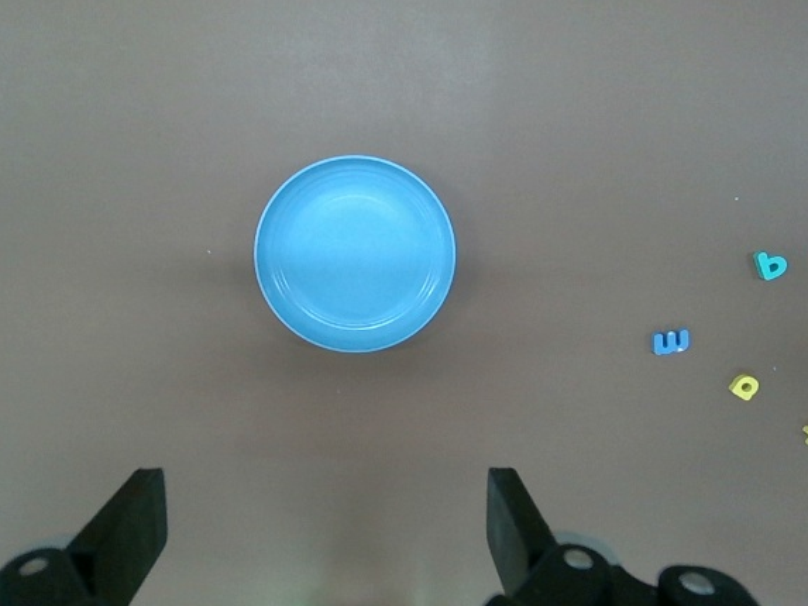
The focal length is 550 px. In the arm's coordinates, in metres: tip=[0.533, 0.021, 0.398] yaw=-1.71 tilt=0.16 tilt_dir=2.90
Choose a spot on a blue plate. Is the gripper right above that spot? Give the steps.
Blue plate: at (356, 252)
Spot straight below the gripper: (358, 236)
Gap right in the image ≈ -0.003 m
Gap up in the image ≈ -0.017 m
Image right, in the arm's axes = (cos(yaw), sin(yaw)) = (cos(-1.71), sin(-1.71)) = (-0.139, -0.990)
Image up, in the arm's axes = (-sin(yaw), cos(yaw)) = (0.990, -0.139)
Move = gap right × image right + gap up × image up = -0.003 × (-0.139, -0.990) + (-0.017) × (0.990, -0.139) = (-0.016, 0.005) m
Goal = tip + move = (0.533, 0.021) + (-0.016, 0.005) = (0.517, 0.026) m
Length of the move = √((-0.016)² + 0.005²) = 0.017 m
Lined up (within 0.02 m)? 0.017 < 0.02, so yes
